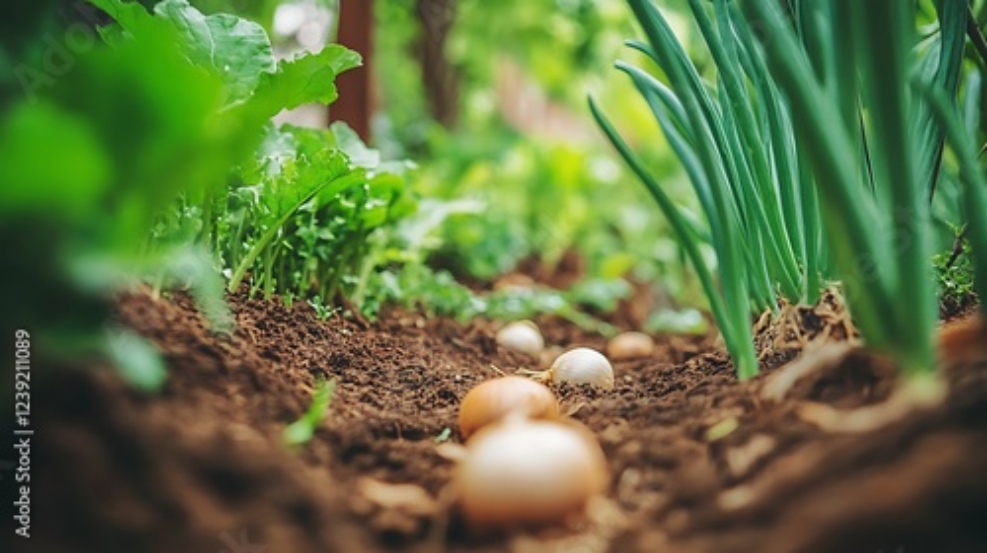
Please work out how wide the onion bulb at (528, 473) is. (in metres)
Approximately 0.069 m.
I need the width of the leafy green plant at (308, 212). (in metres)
Approximately 0.154 m.
